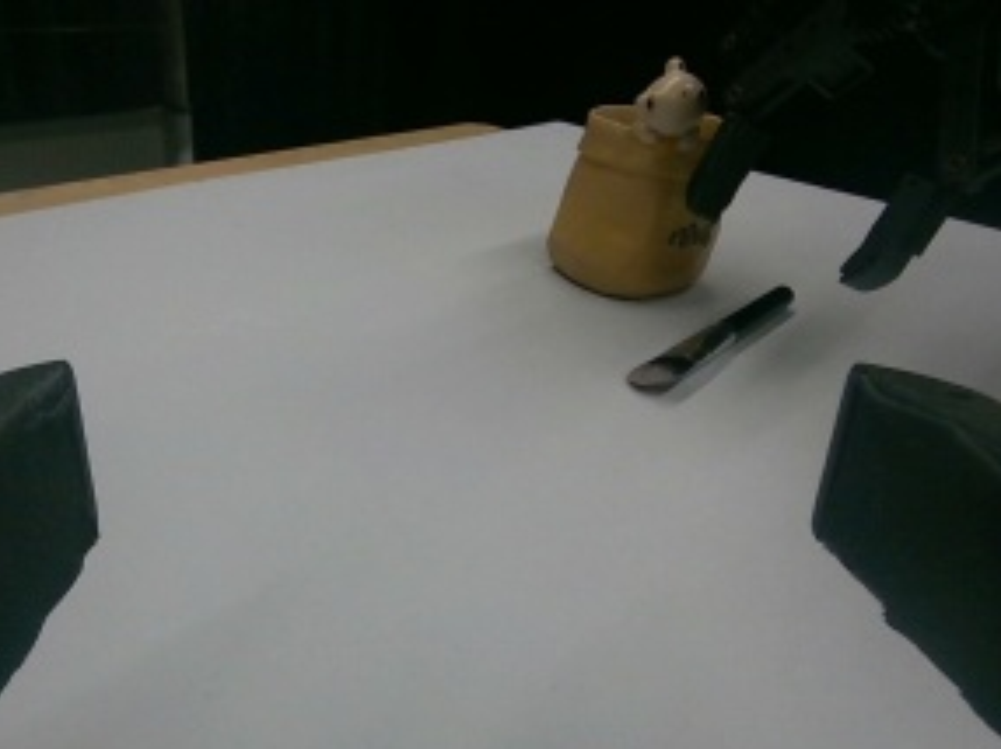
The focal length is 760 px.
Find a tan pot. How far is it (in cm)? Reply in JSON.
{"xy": [631, 208], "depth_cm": 35.4}
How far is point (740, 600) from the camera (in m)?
0.207
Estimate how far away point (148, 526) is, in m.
0.213
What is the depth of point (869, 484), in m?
0.080
